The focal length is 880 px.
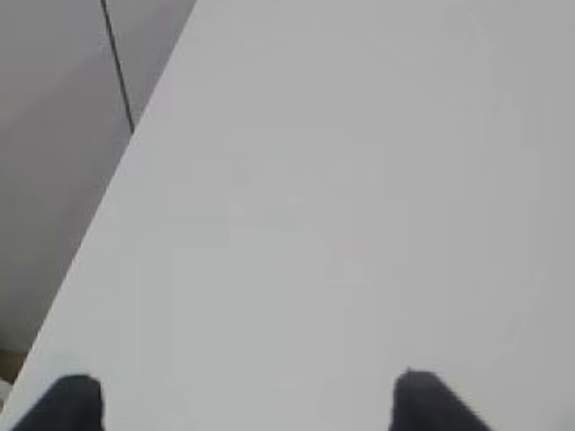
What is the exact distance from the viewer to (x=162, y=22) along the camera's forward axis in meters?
0.873

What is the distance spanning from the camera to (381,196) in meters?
0.592

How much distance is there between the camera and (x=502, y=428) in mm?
466

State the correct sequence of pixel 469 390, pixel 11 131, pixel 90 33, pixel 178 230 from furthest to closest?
1. pixel 11 131
2. pixel 90 33
3. pixel 178 230
4. pixel 469 390

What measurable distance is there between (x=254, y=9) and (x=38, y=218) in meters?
0.514

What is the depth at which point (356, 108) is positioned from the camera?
0.662 metres

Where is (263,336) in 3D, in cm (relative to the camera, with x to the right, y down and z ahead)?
(-1.4, 7.0, 51.4)

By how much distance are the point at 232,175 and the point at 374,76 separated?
15.2 centimetres

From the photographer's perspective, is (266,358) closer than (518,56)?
Yes

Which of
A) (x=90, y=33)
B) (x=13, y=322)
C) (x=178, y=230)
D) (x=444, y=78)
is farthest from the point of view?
(x=13, y=322)

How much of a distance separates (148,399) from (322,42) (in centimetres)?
35.8

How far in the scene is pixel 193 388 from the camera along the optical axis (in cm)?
49.1

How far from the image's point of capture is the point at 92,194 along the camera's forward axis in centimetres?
108.9

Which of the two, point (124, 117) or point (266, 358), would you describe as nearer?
point (266, 358)

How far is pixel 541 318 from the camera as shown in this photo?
51.5cm

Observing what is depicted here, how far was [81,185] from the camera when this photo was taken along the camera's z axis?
1079mm

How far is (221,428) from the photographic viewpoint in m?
0.472

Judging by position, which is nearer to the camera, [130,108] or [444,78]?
[444,78]

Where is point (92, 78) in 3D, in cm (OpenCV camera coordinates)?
(-21.1, -14.9, 94.3)

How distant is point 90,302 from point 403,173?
8.95 inches

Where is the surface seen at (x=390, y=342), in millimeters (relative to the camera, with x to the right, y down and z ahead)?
(58, 72, 508)

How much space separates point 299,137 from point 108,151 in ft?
1.450

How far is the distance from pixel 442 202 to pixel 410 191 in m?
0.023
